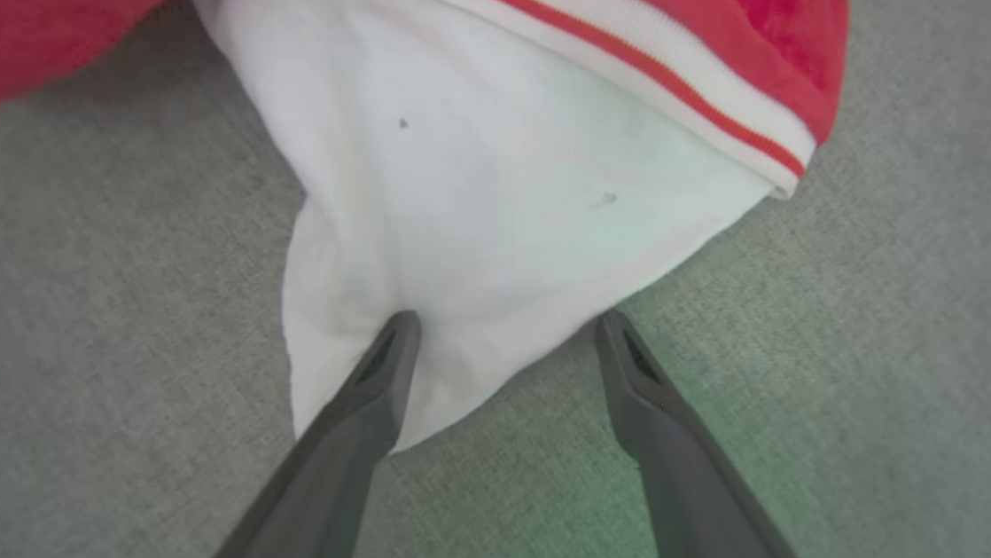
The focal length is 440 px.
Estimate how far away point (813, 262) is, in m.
0.106
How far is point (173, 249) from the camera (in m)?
0.100
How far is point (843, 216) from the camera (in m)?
0.110
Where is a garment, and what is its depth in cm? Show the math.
Position in the image: (518, 170)
Edges: (307, 197), (799, 78)
Span in pixels = sqrt((799 - 307)**2 + (197 - 78)**2) = 506 px
True span ~ 11.1 cm
Depth = focal length * true span / span in pixels = 440 * 11.1 / 506 = 9.7 cm
